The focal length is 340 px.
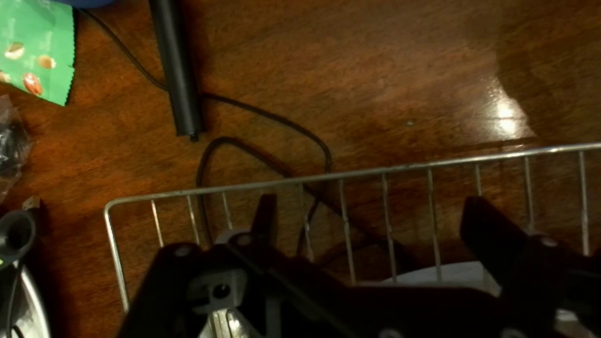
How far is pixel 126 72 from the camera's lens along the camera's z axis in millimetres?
229

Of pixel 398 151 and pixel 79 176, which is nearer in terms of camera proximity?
pixel 398 151

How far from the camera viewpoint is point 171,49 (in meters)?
0.199

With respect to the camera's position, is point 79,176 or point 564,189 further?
point 79,176

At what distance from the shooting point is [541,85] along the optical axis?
0.613 ft

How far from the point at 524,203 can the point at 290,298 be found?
17.1 cm

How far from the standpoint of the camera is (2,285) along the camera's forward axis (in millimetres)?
218

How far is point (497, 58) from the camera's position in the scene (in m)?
0.189

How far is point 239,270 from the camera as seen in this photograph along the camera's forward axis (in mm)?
110

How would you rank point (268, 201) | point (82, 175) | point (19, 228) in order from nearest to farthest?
point (268, 201) < point (19, 228) < point (82, 175)

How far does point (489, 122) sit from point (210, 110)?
0.168 meters

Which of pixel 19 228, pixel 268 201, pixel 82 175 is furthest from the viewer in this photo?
pixel 82 175

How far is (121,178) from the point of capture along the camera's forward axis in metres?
0.240

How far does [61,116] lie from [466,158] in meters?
0.268

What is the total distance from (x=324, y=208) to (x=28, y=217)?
6.22 inches

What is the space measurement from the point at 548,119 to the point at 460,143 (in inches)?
1.82

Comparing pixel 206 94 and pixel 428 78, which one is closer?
pixel 428 78

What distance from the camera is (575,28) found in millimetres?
180

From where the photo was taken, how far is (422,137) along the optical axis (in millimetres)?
203

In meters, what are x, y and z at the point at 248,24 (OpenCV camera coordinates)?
(-0.033, -0.089, 0.211)

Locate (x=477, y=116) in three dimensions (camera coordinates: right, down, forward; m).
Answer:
(0.099, -0.031, 0.196)

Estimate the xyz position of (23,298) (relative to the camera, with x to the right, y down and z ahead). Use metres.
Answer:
(-0.186, 0.085, 0.229)

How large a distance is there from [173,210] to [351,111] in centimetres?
13.7
